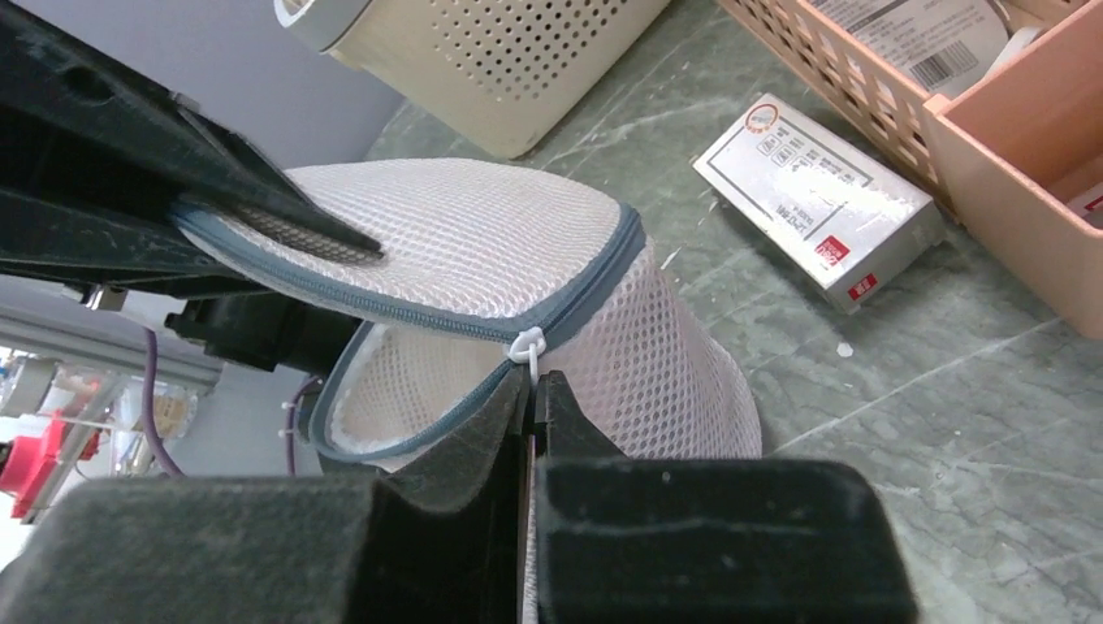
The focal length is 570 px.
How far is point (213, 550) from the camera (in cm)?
3.1
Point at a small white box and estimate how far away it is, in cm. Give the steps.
Location: (848, 217)
Opposite edges: (776, 243), (864, 155)
Span in the image = sqrt((864 - 776)^2 + (243 - 155)^2) = 124 px
Physical span: about 5.4 cm
Distance from the camera = focal length * physical span / span in the image = 570 * 5.4 / 124 = 24.8 cm
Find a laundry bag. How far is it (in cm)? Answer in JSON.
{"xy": [515, 278], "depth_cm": 15.6}
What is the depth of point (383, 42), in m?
0.369
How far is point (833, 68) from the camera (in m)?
0.269
